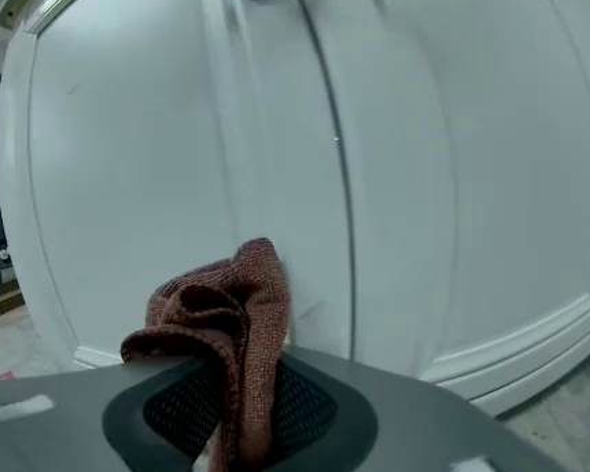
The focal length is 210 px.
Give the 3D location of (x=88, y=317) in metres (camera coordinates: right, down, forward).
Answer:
(-0.170, 0.070, 0.113)

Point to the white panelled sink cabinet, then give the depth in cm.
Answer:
[143, 170], 9.1 cm

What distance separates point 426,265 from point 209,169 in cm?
11.4

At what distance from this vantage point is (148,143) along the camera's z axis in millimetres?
88

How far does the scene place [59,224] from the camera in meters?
0.098

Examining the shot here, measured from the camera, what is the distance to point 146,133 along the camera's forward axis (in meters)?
0.087

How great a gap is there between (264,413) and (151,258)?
0.331 ft

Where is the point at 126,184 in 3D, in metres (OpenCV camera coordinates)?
(-0.095, -0.031, 0.093)

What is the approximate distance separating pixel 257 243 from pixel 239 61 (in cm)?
8.9

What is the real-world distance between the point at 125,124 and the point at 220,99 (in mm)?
61

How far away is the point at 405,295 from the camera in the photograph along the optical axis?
10.0 centimetres

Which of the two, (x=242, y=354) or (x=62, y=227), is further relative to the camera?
(x=62, y=227)

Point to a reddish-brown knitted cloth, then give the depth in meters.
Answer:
(224, 338), 0.077 meters

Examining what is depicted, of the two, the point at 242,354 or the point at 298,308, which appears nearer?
the point at 242,354

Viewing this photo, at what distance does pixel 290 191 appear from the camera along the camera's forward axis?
0.091 metres

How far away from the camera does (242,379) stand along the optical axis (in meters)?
0.075

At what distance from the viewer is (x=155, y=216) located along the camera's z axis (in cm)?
9.6

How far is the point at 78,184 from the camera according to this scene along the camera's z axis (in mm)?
92
